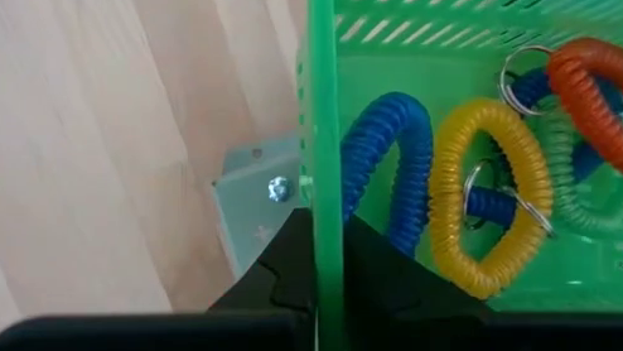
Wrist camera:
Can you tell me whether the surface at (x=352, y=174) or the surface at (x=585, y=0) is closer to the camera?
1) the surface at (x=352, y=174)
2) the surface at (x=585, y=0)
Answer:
1)
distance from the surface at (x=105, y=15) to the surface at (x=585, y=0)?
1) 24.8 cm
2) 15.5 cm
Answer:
1)
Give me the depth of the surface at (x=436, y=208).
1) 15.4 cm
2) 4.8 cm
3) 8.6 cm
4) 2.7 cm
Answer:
1)
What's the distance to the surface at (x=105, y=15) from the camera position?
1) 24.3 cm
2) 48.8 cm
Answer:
1)
